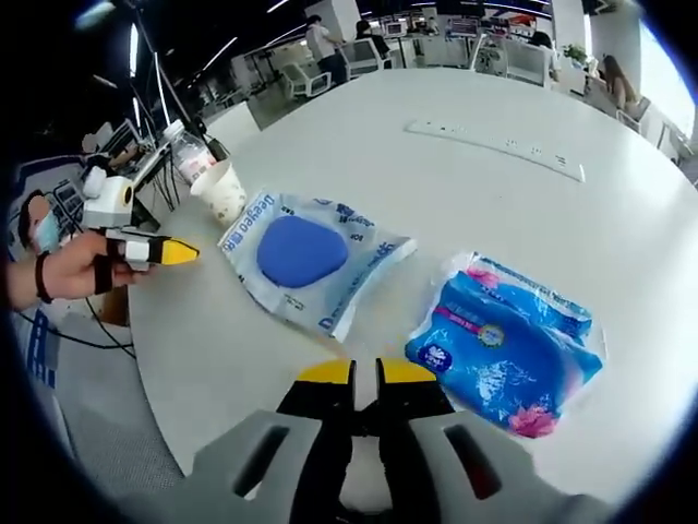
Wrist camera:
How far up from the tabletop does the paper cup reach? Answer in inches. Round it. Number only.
3
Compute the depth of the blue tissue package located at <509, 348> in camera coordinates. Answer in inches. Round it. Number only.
5
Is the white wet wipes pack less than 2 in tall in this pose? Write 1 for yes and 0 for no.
1
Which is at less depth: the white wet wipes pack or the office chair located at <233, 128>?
white wet wipes pack
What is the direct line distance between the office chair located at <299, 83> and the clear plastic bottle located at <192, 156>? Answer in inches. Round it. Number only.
122
